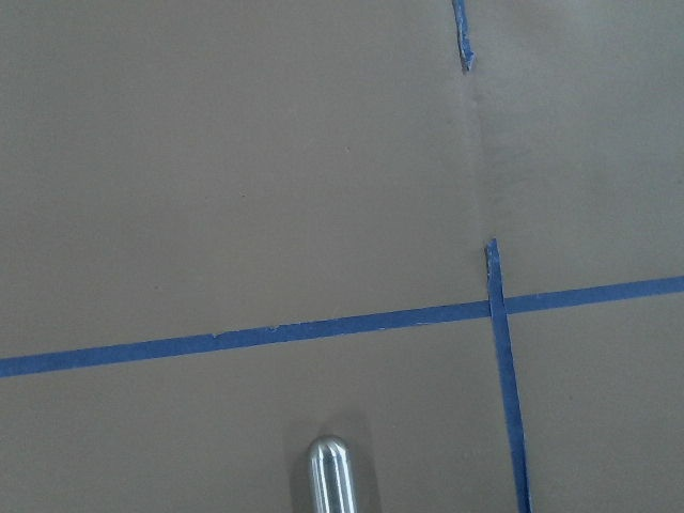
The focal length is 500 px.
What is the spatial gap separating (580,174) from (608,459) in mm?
174

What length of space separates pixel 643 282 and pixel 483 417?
0.436ft

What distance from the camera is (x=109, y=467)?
269 mm

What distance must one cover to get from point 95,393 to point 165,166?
0.133m

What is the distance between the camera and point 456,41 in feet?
1.028

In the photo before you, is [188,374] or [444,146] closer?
[188,374]

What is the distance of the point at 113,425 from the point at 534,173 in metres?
0.287

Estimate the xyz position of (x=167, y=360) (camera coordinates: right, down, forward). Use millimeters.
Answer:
(-98, 57, 278)

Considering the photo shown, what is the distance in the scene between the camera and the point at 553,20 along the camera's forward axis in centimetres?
32.2

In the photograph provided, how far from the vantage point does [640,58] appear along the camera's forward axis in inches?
12.81

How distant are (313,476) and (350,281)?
0.111 metres

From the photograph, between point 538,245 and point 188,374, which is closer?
point 188,374

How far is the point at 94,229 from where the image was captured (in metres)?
0.280

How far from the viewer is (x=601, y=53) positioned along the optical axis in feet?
1.059

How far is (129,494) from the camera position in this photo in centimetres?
26.9

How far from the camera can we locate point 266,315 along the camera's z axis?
0.937ft

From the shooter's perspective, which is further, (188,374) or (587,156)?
(587,156)

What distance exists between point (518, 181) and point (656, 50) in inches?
5.31

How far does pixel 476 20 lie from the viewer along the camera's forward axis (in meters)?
0.316

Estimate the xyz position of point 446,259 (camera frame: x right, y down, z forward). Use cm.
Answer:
(6.2, 0.0, 29.9)

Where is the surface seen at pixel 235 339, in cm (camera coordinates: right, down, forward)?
(-6.1, 4.6, 28.2)
